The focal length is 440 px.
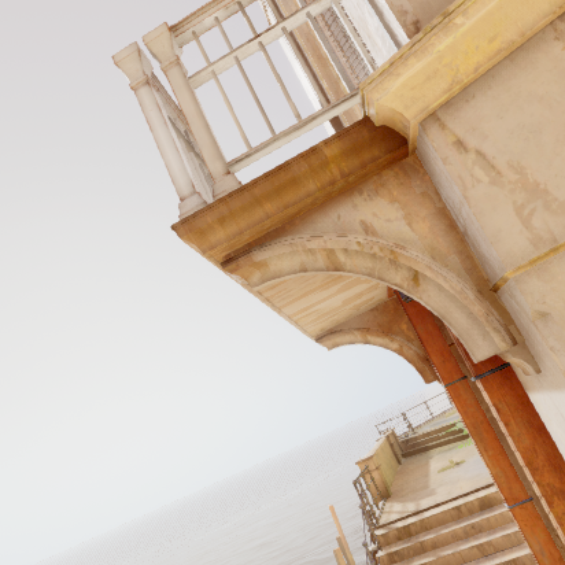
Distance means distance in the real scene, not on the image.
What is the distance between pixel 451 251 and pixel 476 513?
8.30 m

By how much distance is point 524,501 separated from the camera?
3.33m

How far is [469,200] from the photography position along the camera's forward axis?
175cm

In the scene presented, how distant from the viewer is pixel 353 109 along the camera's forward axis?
476 centimetres

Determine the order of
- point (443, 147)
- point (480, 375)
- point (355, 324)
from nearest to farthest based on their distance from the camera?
point (443, 147), point (480, 375), point (355, 324)

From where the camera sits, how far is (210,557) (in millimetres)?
64314

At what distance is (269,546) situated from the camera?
176ft

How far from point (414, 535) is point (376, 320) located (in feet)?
20.4

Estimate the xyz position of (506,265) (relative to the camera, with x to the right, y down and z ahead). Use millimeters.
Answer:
(839, -55, 1657)

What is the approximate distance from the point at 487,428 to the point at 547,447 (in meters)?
1.48

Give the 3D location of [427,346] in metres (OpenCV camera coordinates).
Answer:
(1.29, 0.58, 3.84)

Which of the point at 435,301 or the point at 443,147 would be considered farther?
the point at 435,301

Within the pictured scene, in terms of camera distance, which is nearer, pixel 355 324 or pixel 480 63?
pixel 480 63

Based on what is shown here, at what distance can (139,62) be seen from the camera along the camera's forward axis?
2.51m

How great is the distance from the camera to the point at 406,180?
6.84ft

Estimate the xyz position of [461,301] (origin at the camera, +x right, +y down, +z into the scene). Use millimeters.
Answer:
(767, 89, 1879)

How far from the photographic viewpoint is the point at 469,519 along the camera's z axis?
794 cm

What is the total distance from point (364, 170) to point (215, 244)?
75cm

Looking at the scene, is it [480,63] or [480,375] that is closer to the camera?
[480,63]

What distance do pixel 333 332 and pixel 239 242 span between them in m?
2.81

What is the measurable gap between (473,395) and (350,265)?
227 centimetres

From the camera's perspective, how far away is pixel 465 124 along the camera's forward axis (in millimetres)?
1795

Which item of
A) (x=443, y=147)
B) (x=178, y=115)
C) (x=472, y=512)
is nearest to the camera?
(x=443, y=147)
